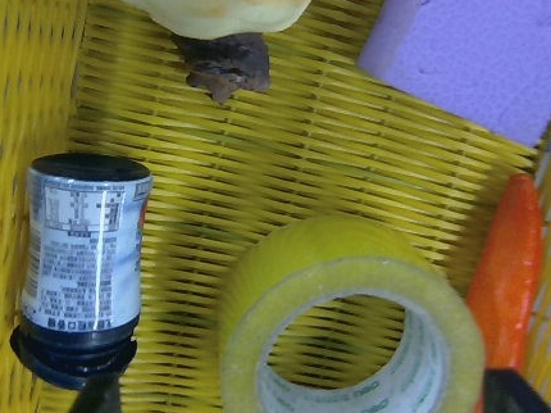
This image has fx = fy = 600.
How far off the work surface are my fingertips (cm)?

13.7 centimetres

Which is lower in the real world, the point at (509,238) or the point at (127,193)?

the point at (509,238)

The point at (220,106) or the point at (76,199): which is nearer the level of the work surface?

the point at (220,106)

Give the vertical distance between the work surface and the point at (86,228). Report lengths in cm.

5.3 centimetres

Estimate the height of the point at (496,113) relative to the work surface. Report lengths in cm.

6.2 centimetres

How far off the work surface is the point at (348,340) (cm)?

0.0 centimetres

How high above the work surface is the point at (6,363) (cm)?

3.4 centimetres

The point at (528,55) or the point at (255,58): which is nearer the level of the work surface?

the point at (255,58)

